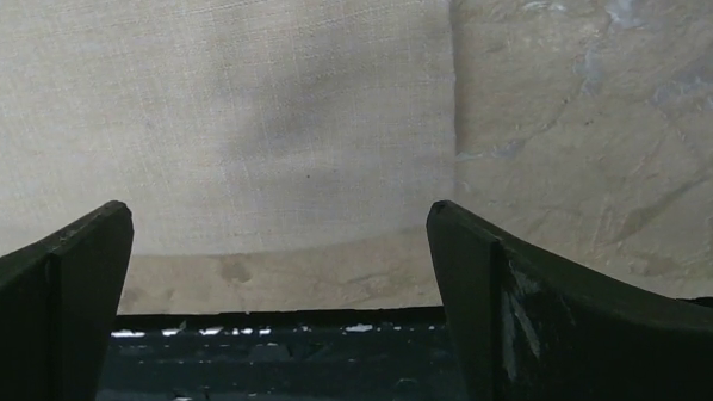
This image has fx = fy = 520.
**Question:** Side offset from my fingertips to the cloth at (x=80, y=36), in mm? Tell me briefly.
**Answer:** 69 millimetres left or so.

**Question:** Along the gripper's pointing direction, how far is the fingertip plane from the cloth at (x=80, y=36), in mm? Tell me briefly.
**Answer:** Around 62 millimetres to go.

